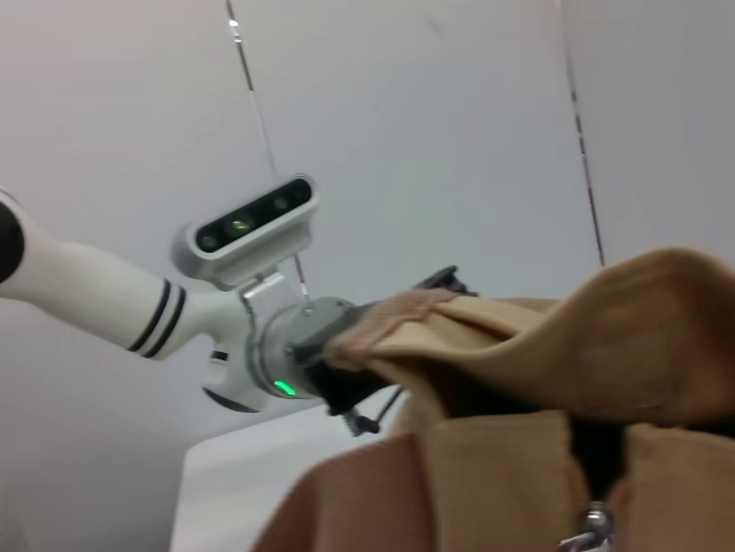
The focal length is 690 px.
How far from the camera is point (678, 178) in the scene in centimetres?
76.7

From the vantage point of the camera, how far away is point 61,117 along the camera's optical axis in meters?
0.746

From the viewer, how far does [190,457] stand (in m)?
0.822

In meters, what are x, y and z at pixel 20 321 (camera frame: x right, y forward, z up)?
(-0.393, 0.778, -0.049)

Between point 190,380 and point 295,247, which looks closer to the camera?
point 295,247

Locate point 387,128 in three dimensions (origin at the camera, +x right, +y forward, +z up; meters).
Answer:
(0.015, 0.826, 0.177)

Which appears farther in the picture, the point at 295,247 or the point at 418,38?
the point at 418,38

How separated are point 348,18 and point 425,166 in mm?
189

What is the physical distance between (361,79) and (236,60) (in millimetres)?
143

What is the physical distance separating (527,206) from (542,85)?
14.8 cm

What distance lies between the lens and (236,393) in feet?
1.627

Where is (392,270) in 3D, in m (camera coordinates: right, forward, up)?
(0.021, 0.858, 0.008)

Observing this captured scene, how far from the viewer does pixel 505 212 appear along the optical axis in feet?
2.878

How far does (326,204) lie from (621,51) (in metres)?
0.374

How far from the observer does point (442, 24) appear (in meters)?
0.819

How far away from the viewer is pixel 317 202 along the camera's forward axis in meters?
0.389

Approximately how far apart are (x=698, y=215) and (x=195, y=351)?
1.921ft

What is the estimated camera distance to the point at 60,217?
0.763m

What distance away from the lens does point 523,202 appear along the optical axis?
880 millimetres

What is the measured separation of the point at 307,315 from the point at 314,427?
0.485m

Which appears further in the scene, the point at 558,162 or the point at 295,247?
the point at 558,162
